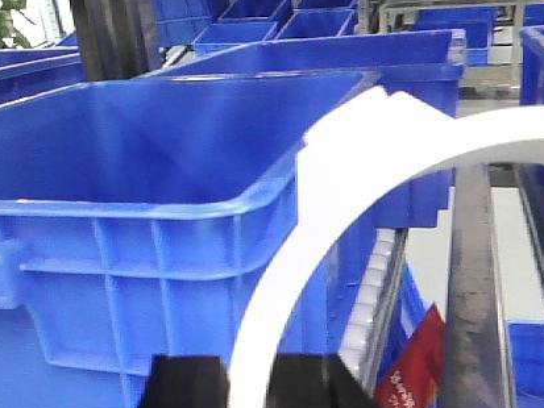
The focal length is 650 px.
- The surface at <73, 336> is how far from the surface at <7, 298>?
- 0.037 m
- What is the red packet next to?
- The red packet is next to a metal rail, between it and the row of rollers.
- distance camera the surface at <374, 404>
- 0.090 m
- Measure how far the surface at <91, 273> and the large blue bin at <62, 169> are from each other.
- 0.398 m
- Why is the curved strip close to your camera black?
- The curved strip isn't black; it's white.
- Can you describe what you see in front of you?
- I see an area full of plastic bins with metal framework and rollers beside them. A pale curved strip crosses the view close to the camera, and a packet lies low down near the rollers. Dark parts, probably my gripper, show at the bottom edge.
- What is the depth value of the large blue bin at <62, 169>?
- 0.647 m
